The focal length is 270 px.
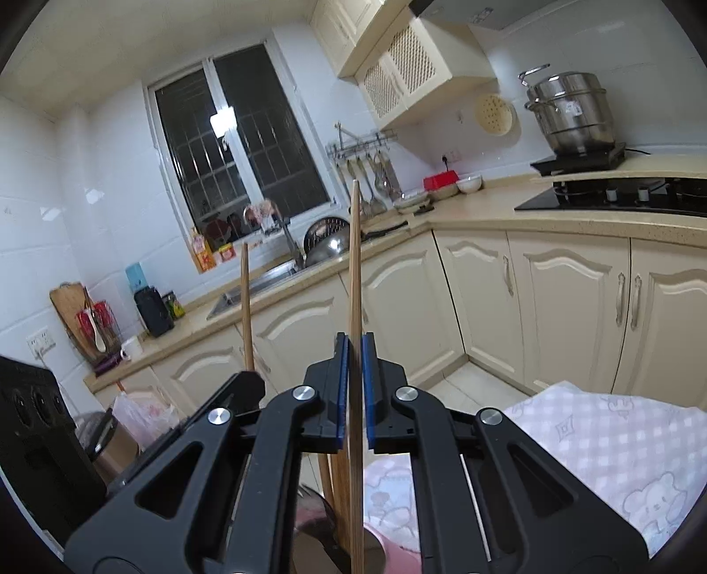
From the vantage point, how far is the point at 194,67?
3.841ft

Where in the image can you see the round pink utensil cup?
(397, 554)

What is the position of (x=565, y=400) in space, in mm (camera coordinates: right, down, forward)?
(240, 148, 218)

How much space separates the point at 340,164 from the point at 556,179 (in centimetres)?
118.8

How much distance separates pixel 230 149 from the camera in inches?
54.12

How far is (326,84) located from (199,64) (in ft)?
2.97

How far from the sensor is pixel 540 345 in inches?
29.35

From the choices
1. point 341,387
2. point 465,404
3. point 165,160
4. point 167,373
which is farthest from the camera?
point 165,160

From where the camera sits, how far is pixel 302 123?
1.46m

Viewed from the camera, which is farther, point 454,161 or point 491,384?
point 454,161

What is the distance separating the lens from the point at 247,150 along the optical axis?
1409 mm

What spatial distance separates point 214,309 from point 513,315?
1.18 meters

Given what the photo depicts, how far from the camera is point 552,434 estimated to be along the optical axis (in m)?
0.19

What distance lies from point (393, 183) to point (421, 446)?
5.508ft

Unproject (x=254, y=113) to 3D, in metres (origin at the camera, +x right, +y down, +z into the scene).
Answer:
(-0.619, -0.965, 1.380)

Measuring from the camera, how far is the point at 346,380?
8.8 centimetres

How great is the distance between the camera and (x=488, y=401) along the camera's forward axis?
1003 millimetres

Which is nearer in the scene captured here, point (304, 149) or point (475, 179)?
point (475, 179)

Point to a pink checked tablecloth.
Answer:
(627,446)
